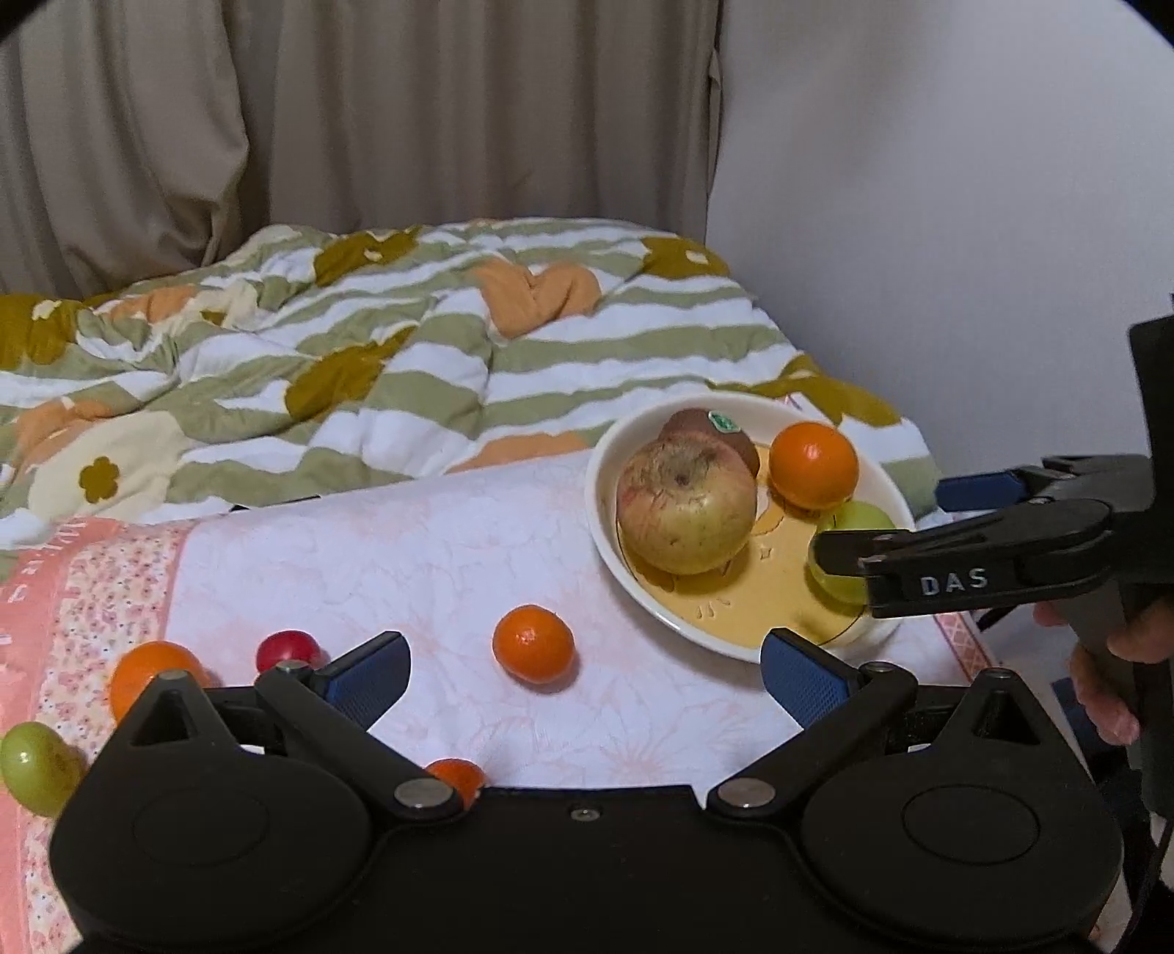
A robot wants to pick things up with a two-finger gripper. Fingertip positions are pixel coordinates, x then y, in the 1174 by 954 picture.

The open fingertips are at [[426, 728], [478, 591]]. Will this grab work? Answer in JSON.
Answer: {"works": false, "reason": "misses"}

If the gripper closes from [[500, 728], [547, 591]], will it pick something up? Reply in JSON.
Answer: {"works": true}

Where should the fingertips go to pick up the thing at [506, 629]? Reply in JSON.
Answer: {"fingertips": [[473, 658], [593, 655]]}

